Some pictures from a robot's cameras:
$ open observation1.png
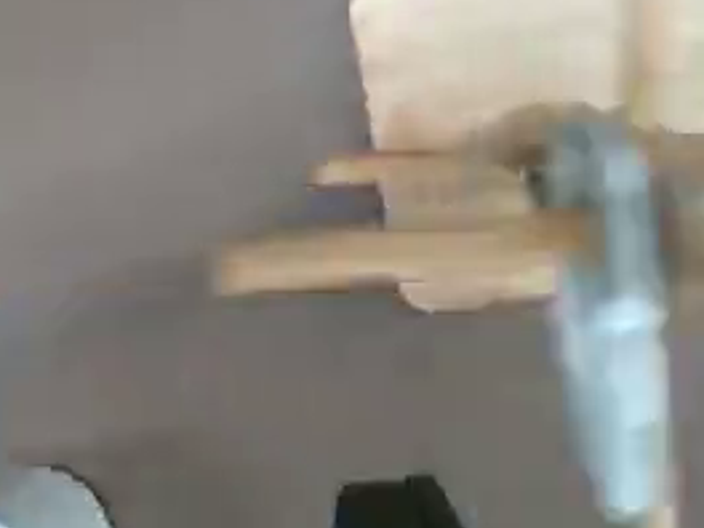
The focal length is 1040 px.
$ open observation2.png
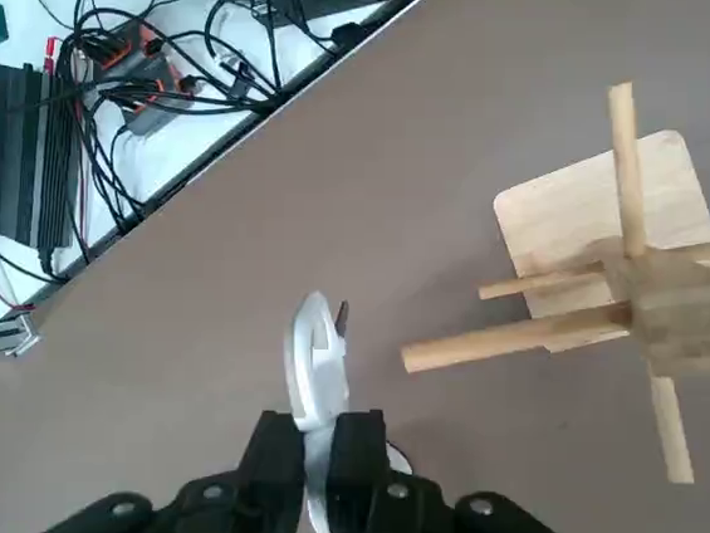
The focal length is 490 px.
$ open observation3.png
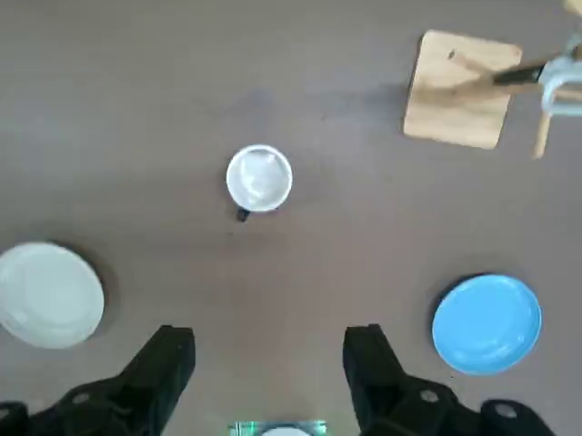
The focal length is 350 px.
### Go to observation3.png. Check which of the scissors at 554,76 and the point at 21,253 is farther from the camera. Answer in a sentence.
The point at 21,253 is the farther one.

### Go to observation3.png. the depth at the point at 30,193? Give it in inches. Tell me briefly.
Around 23.6 inches.

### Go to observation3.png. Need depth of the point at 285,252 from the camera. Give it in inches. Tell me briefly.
About 24.6 inches.

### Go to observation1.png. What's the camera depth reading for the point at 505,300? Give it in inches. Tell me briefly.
Roughly 20.1 inches from the viewpoint.

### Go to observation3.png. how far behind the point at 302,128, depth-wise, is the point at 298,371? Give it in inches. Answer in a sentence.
The point at 298,371 sits 3.9 inches further back.

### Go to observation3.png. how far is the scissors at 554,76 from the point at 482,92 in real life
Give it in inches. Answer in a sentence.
That's roughly 5.4 inches.

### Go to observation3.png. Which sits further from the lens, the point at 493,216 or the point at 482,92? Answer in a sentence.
The point at 493,216 is further.

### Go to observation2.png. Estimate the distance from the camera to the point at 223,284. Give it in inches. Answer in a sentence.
The point at 223,284 sits about 24.3 inches away.

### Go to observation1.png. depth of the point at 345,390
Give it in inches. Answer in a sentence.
The camera is 20.9 inches from the point at 345,390.

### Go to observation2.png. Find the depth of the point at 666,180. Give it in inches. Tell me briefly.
About 16.0 inches.

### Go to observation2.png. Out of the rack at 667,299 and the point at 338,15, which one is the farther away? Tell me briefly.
The point at 338,15, by depth.

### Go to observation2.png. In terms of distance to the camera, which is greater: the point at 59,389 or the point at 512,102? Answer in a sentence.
It would be the point at 59,389.

